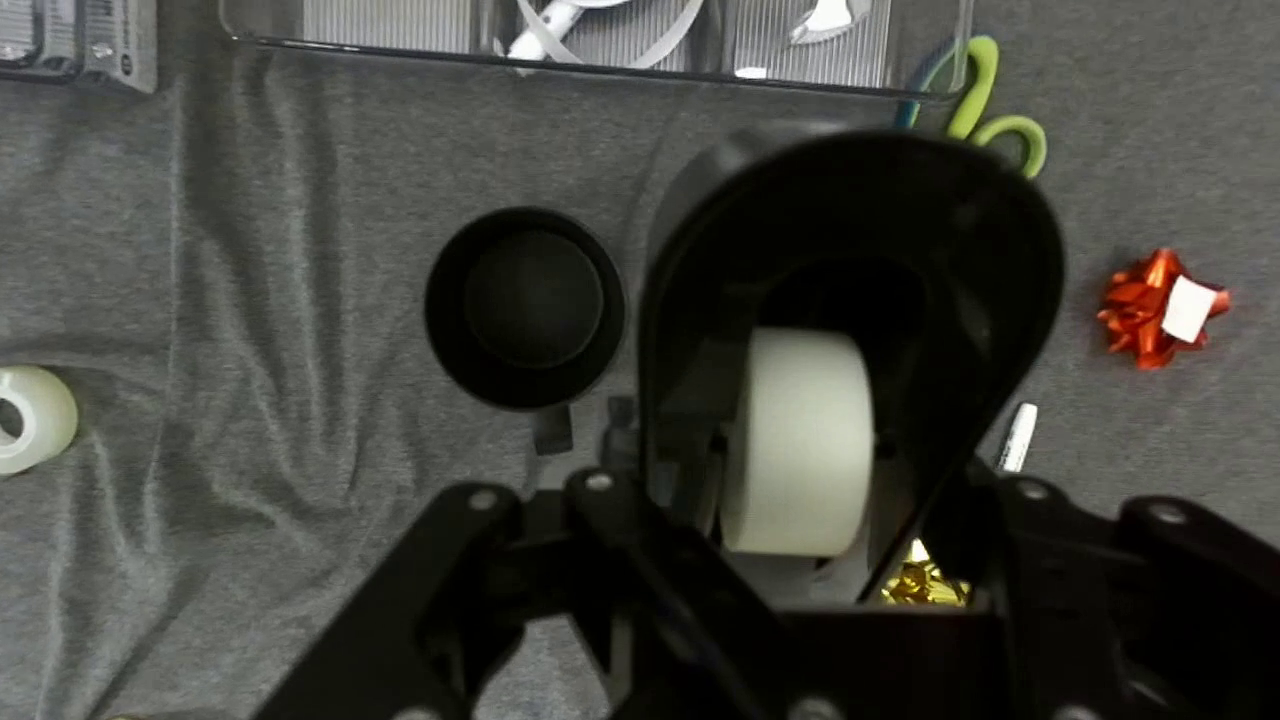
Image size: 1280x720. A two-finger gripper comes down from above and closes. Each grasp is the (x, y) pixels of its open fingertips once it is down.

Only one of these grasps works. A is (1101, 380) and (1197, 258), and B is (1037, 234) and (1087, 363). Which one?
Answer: A

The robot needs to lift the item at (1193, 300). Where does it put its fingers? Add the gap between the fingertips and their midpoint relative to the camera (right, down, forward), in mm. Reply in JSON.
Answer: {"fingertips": [[1124, 381], [1158, 232]], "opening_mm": 86, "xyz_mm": [287, -32, 421]}

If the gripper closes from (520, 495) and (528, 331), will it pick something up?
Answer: Yes

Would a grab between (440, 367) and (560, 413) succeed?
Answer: No

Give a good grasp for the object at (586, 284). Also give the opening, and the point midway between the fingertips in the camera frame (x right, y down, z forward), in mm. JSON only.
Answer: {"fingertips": [[405, 356], [593, 423]], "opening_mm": 88, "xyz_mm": [-62, 12, 328]}

